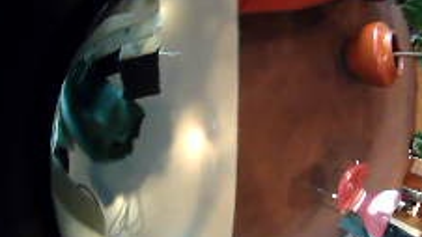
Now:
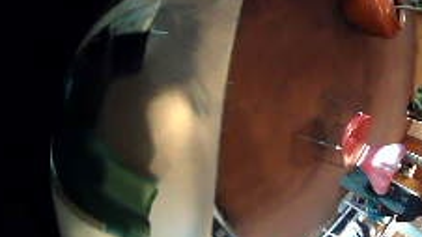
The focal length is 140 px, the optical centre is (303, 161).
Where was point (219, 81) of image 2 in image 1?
[230, 222]
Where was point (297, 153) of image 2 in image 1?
[297, 196]
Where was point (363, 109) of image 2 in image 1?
[362, 155]
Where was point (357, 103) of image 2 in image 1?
[357, 148]
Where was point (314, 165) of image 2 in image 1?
[313, 207]
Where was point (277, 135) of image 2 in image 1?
[278, 179]
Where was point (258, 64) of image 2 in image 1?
[265, 116]
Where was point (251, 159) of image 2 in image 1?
[252, 200]
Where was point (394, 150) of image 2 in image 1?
[390, 197]
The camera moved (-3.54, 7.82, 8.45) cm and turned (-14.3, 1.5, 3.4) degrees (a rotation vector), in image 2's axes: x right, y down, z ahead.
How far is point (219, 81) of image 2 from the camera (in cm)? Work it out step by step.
In image 1: (230, 222)
Lens distortion: too large to triangulate
Depth by eye ≈ 6.1 cm
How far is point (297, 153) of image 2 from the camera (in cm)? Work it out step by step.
In image 1: (297, 196)
Lens distortion: small
Without the rotation = (297, 196) rotated by (14.3, -1.5, -3.4) degrees = (295, 161)
Shift in y = 161 - 153 = 8 px, too small to triangulate
Depth by eye ≈ 131.3 cm
